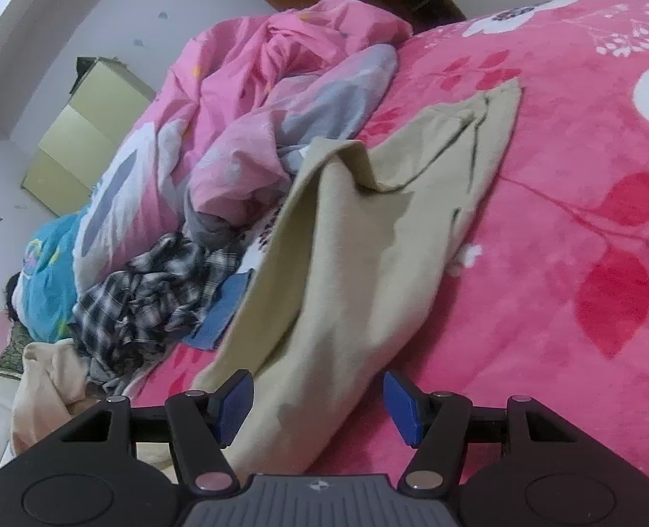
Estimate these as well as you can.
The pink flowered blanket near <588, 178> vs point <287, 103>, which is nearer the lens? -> The pink flowered blanket near <588, 178>
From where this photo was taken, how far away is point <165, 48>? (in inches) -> 80.6 inches
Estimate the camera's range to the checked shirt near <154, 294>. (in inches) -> 23.0 inches
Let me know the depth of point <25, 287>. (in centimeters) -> 77.8 centimeters
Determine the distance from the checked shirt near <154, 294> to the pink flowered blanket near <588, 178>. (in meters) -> 0.625 meters
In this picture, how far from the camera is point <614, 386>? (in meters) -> 0.096 meters
